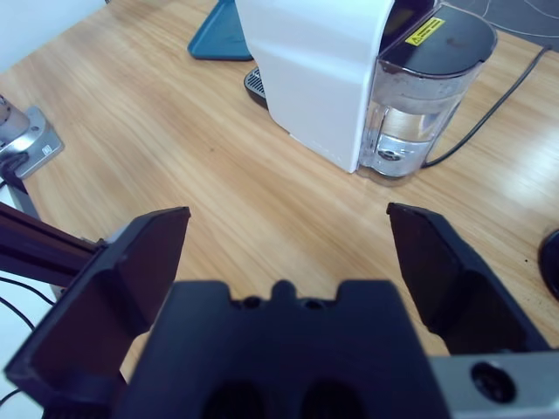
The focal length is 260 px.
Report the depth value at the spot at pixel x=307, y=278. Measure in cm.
Roughly 31.5cm.
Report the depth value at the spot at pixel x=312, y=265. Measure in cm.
Roughly 32.1cm.
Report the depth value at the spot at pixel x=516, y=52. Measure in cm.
Roughly 42.5cm.
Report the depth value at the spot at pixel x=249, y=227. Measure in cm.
Roughly 35.6cm.
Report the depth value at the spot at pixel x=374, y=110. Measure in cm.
Roughly 26.5cm.
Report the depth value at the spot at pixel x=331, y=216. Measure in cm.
Roughly 34.6cm.
